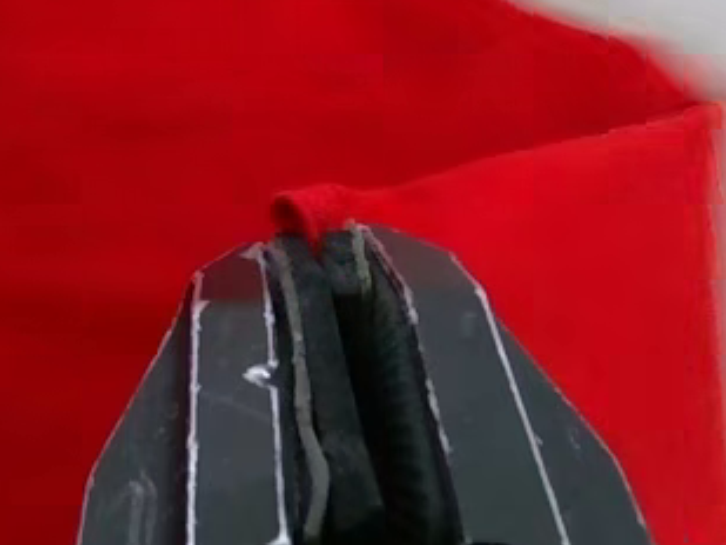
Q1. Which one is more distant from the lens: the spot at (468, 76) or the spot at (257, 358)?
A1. spot at (468, 76)

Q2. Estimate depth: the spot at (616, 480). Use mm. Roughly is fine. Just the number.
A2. 65

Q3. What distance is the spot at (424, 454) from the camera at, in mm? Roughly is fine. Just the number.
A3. 63

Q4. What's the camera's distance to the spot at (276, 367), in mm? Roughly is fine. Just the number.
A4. 67

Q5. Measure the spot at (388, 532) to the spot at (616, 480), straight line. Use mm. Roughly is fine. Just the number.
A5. 15

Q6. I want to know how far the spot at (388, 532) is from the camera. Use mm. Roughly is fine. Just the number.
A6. 64

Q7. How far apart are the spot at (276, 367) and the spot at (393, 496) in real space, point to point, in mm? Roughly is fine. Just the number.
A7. 12

